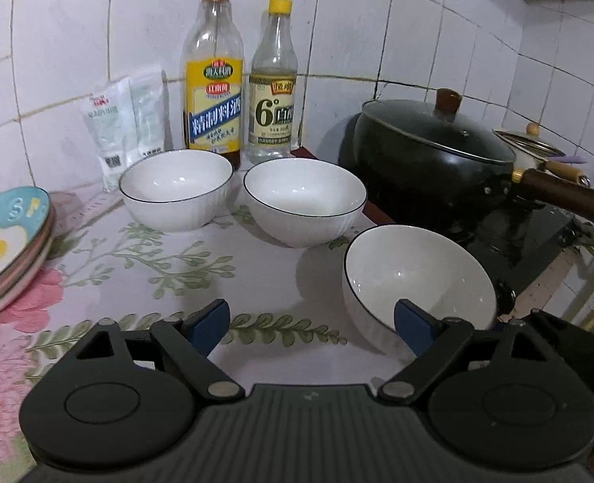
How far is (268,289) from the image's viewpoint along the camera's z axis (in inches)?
9.78

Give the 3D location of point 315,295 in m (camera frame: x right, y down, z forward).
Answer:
(0.016, 0.045, 0.249)

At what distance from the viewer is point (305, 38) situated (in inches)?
15.16

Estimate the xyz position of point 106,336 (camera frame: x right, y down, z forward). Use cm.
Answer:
(-6.4, 3.2, 8.2)

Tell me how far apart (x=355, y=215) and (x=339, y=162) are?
34.1cm

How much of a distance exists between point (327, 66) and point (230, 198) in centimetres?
28.3

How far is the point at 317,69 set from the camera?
43.0 cm

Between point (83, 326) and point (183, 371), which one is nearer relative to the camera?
point (183, 371)

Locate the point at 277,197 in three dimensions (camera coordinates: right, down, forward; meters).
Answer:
(-0.021, -0.047, 0.314)

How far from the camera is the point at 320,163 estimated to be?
1.054 ft

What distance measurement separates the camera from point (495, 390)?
0.167 feet

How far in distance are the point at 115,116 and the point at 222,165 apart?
0.557 ft

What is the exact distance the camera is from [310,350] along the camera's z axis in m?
0.204

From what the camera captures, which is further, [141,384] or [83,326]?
[83,326]

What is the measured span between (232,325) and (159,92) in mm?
309

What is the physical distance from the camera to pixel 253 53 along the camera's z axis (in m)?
0.366

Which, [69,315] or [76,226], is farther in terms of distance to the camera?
[76,226]

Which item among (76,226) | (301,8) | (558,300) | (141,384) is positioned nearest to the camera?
(141,384)

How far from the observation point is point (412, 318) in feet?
0.374

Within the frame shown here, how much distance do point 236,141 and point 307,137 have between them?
0.532 ft

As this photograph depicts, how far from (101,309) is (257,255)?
15.4 centimetres

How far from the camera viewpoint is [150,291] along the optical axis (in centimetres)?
23.0

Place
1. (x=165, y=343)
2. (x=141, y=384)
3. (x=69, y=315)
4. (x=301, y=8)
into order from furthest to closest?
1. (x=301, y=8)
2. (x=69, y=315)
3. (x=165, y=343)
4. (x=141, y=384)
